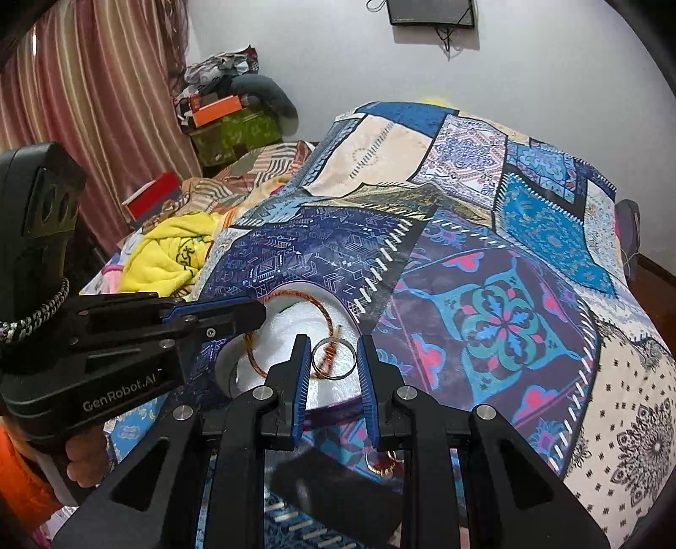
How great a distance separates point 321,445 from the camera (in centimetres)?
13.9

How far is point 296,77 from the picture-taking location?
1.236 m

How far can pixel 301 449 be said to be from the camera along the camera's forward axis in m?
0.137

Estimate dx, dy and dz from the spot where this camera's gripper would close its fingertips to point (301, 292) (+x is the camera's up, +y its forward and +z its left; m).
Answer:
(0.027, 0.056, 0.021)

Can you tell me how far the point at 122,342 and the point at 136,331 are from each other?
11mm

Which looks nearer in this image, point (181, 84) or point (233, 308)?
point (233, 308)

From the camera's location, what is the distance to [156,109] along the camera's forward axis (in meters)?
1.168

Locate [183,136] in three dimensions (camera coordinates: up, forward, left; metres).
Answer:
(0.968, 1.372, 0.987)

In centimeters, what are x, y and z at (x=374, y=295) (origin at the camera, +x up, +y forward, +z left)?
(-1.3, 20.6, -3.6)

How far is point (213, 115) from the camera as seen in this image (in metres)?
1.140

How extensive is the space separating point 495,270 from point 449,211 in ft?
0.349

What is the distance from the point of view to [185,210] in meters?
0.743

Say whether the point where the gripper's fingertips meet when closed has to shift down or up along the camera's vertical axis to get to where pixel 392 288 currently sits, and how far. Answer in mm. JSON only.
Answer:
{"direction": "up", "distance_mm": 29}

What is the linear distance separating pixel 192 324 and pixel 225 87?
1.592 m

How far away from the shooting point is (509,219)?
1.139ft

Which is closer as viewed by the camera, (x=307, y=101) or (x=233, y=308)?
(x=233, y=308)

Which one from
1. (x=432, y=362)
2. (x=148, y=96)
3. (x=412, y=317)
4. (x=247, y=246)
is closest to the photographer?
(x=432, y=362)

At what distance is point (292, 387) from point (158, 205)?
46.57 inches

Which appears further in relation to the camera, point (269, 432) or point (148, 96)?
point (148, 96)

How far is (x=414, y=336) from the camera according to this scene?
18.0cm

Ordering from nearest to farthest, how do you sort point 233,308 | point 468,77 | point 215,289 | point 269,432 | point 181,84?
point 269,432, point 233,308, point 215,289, point 468,77, point 181,84

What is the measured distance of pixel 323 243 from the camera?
236mm

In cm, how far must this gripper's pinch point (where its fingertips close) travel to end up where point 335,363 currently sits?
2.9

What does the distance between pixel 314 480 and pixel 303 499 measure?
1.5cm

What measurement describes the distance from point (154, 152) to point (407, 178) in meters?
1.703

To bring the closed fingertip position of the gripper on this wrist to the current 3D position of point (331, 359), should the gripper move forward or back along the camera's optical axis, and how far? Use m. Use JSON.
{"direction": "forward", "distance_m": 0.026}

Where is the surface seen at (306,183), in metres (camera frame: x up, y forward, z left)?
(0.183, 0.473, 0.045)
